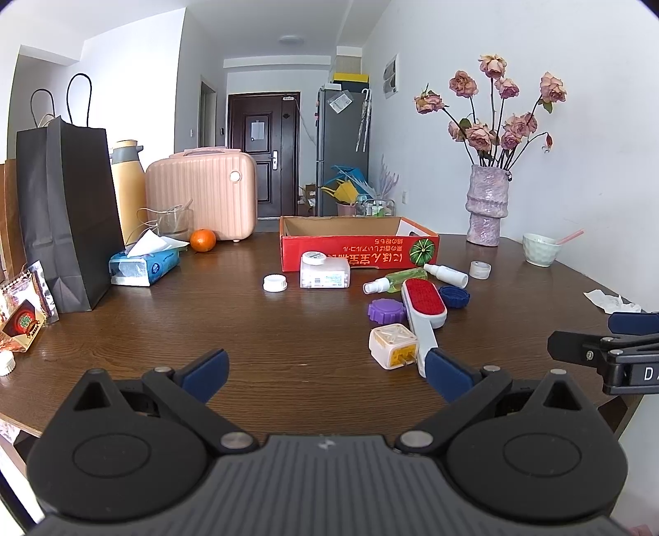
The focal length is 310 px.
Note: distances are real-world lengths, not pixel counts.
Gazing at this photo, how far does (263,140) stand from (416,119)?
3.397 m

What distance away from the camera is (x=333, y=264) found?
1.714 ft

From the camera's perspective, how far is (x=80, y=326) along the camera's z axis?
14.06 inches

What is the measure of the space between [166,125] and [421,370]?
3100 mm

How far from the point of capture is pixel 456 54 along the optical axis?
3.914 feet

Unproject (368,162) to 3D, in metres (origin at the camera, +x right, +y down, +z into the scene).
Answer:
(0.448, -1.239, 3.229)

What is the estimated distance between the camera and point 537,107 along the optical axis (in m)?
0.740

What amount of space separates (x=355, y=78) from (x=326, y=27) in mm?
823

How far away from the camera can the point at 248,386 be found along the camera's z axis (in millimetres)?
290

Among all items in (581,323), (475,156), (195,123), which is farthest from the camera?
(195,123)

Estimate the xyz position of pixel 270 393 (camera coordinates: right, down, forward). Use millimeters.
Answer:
(-57, 117, 283)

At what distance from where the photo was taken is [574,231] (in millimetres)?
677

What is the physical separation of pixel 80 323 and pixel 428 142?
191.3 cm

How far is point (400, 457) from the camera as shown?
0.174 feet

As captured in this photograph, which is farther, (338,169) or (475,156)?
(338,169)

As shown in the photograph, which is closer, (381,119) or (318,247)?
(318,247)

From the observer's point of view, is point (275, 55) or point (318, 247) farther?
point (275, 55)

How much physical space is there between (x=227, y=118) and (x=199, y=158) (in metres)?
4.525

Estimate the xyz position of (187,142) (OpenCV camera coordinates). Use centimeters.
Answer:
(-154.4, -144.2, 290.5)

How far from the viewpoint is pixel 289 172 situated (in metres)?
4.854

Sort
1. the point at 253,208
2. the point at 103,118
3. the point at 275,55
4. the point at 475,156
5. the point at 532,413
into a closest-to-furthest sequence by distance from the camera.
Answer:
the point at 532,413 → the point at 253,208 → the point at 475,156 → the point at 103,118 → the point at 275,55

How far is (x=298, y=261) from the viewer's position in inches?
23.29

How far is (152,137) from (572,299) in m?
3.266
